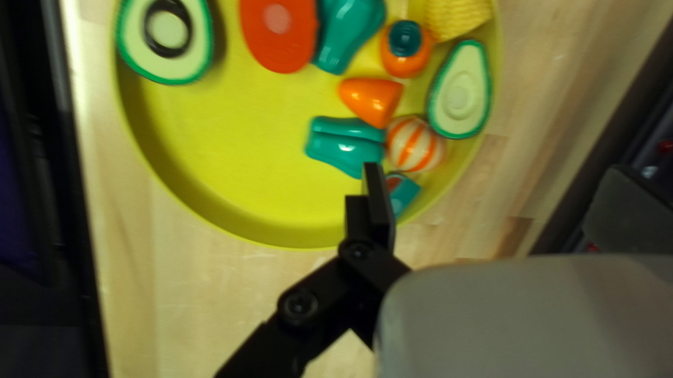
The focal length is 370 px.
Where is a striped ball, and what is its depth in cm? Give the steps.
Pixel: (415, 143)
Edges: (386, 143), (446, 143)
Span in pixels = 446 − 386 = 60 px
Physical span ≈ 4.4 cm
Depth = focal length × physical span ÷ span in pixels = 370 × 4.4 ÷ 60 = 27.1 cm
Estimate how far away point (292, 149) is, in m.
0.280
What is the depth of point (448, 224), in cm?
35.6
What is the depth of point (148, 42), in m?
0.203
